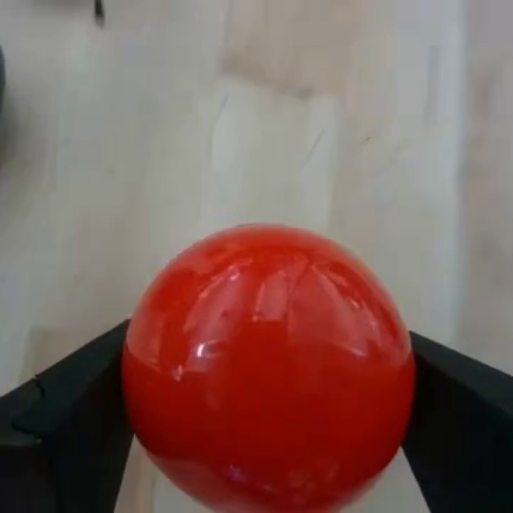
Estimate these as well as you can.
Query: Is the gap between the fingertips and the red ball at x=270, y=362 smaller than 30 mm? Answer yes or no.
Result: No
